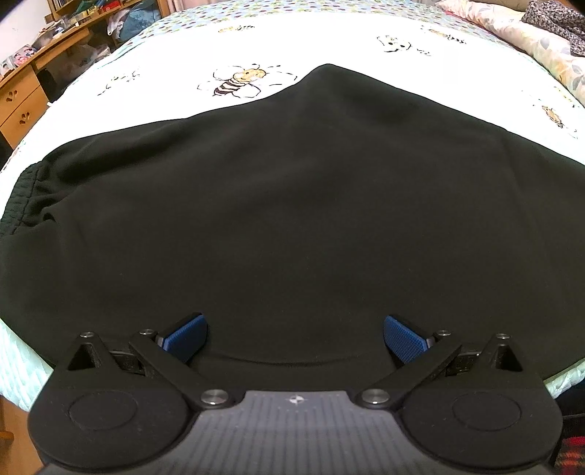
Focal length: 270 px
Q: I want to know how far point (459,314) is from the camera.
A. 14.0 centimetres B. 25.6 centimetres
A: A. 14.0 centimetres
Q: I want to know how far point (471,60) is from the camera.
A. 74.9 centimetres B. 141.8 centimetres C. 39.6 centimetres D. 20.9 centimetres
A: C. 39.6 centimetres
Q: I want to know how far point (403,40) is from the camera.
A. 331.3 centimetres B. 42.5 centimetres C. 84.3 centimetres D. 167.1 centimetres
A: B. 42.5 centimetres
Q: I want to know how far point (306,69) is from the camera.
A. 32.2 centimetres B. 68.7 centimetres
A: A. 32.2 centimetres
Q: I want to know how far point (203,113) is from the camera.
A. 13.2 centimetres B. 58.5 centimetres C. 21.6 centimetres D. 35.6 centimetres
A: C. 21.6 centimetres
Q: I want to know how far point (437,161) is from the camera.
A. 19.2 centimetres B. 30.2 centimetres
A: A. 19.2 centimetres
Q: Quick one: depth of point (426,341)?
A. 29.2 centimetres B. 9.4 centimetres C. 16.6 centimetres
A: B. 9.4 centimetres
